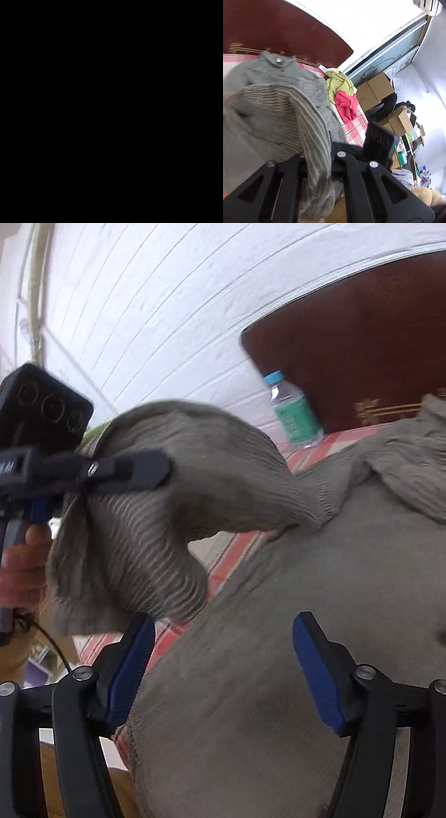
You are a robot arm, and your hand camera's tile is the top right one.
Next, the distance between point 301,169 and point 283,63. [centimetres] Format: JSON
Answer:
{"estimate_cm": 36.8}
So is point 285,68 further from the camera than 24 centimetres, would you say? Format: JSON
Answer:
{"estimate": true}
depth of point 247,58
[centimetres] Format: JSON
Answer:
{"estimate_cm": 24.1}
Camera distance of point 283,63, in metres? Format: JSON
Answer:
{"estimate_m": 0.319}
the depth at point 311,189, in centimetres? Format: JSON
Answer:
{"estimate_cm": 6.2}
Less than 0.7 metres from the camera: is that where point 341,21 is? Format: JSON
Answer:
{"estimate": true}
